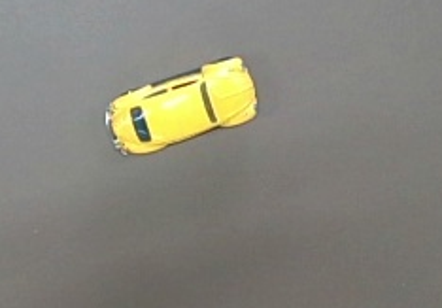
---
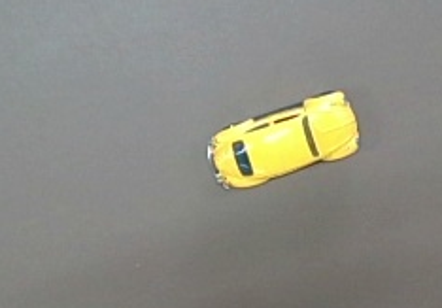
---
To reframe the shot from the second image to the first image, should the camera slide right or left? Right.
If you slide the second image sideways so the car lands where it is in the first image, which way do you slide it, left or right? Left.
